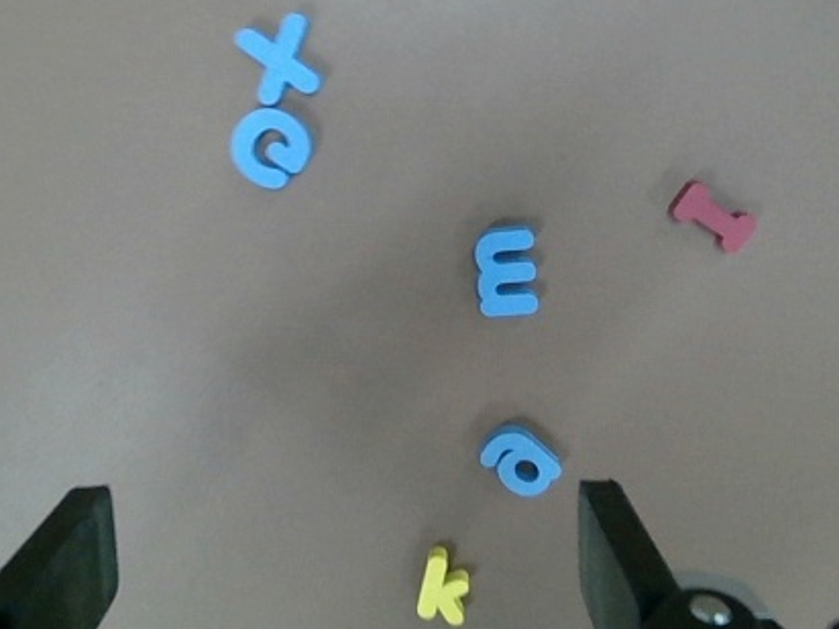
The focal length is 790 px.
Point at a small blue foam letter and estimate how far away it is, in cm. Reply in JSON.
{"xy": [514, 302], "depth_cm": 32.9}
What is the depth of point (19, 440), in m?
0.366
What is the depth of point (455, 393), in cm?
34.8
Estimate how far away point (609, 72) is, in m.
0.313
